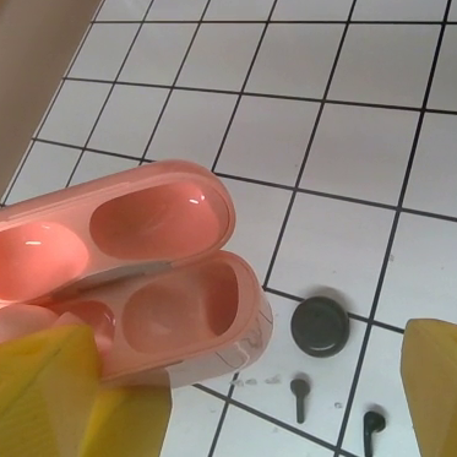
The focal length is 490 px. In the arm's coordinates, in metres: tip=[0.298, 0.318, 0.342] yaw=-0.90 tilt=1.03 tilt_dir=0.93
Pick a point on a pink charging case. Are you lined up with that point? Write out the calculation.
Pink charging case: pixel (118, 251)
Going straight down, the gripper lands at: (428, 411)
Offset right in the picture ~ -0.029 m
Offset up in the picture ~ 0.023 m
Picture right, in the arm's axes = (cos(yaw), sin(yaw)) = (cos(-0.90), sin(-0.90)) = (0.622, -0.783)
Picture up, in the arm's axes = (-sin(yaw), cos(yaw)) = (0.783, 0.622)
Move = offset right * picture right + offset up * picture up = -0.029 * (0.622, -0.783) + 0.023 * (0.783, 0.622) = (0.000, 0.037) m
New position = tip + move = (0.298, 0.318) + (0.000, 0.037) = (0.298, 0.355) m
Distance to move = sqrt(0.000**2 + 0.037**2) = 0.037 m
Lined up (within 0.02 m)? 0.037 >= 0.02, so no
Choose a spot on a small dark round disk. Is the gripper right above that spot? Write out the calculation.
Small dark round disk: pixel (319, 321)
Going straight down, the gripper lands at: (428, 411)
Offset right in the picture ~ -0.071 m
Offset up in the picture ~ 0.069 m
Picture right, in the arm's axes = (cos(yaw), sin(yaw)) = (cos(-0.90), sin(-0.90)) = (0.622, -0.783)
Picture up, in the arm's axes = (-sin(yaw), cos(yaw)) = (0.783, 0.622)
Move = offset right * picture right + offset up * picture up = -0.071 * (0.622, -0.783) + 0.069 * (0.783, 0.622) = (0.010, 0.099) m
New position = tip + move = (0.298, 0.318) + (0.010, 0.099) = (0.308, 0.417) m
Distance to move = sqrt(0.010**2 + 0.099**2) = 0.100 m
Lined up (within 0.02 m)? 0.100 >= 0.02, so no
